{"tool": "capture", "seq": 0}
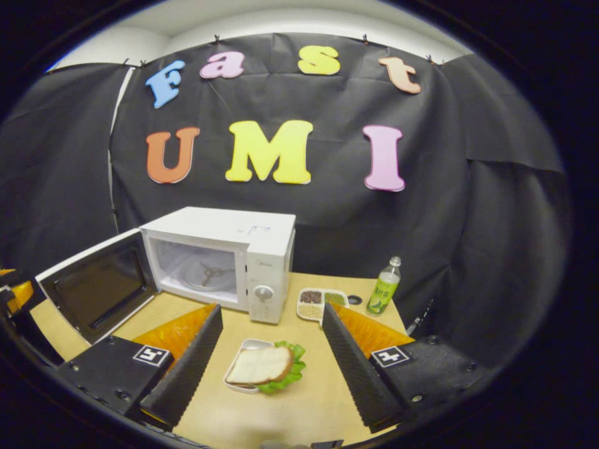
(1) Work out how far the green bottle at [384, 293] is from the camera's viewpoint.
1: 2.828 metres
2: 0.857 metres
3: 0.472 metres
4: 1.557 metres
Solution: 3: 0.472 metres
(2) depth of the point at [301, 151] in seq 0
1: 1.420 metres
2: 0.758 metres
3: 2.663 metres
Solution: 2: 0.758 metres
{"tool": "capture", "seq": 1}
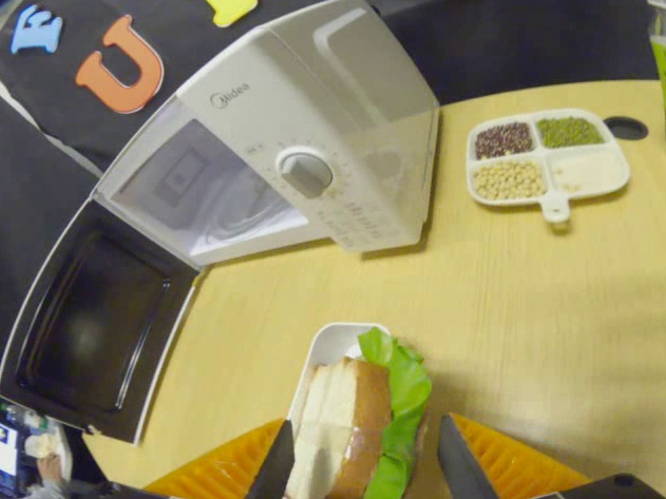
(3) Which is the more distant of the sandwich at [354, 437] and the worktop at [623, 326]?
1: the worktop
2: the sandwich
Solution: 1: the worktop
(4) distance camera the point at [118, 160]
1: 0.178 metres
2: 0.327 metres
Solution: 2: 0.327 metres
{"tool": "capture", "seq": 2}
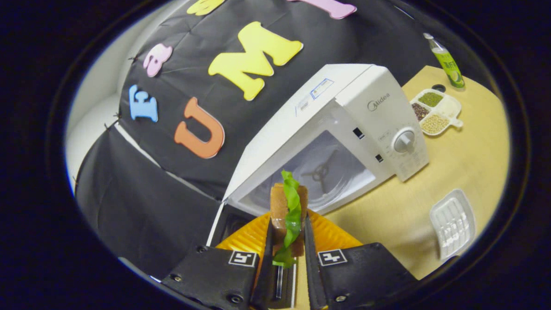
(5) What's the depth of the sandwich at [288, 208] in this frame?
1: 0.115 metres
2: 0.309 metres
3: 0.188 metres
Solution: 1: 0.115 metres
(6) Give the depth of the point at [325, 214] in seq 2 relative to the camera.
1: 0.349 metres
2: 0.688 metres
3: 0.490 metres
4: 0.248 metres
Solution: 1: 0.349 metres
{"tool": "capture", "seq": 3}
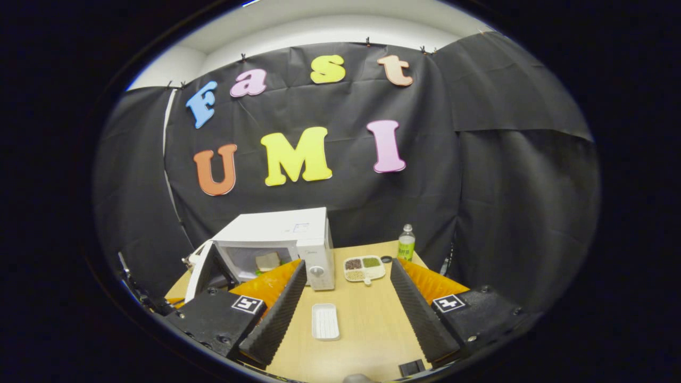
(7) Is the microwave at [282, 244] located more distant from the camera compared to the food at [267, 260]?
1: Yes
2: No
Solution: 2: No
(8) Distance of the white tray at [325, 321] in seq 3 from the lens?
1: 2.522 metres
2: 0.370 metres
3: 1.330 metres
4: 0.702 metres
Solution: 2: 0.370 metres
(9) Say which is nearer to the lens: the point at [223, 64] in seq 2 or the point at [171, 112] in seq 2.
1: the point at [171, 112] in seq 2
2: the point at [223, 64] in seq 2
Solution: 2: the point at [223, 64] in seq 2
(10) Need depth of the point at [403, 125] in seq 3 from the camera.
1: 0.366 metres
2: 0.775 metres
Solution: 2: 0.775 metres
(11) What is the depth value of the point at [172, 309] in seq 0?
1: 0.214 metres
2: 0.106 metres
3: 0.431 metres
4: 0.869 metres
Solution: 3: 0.431 metres
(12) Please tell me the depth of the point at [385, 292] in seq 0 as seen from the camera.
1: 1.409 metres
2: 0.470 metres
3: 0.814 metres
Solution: 2: 0.470 metres
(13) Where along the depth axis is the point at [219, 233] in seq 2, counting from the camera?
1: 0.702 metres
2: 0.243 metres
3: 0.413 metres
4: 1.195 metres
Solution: 2: 0.243 metres
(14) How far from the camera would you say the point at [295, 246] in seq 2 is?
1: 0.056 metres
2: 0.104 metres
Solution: 2: 0.104 metres
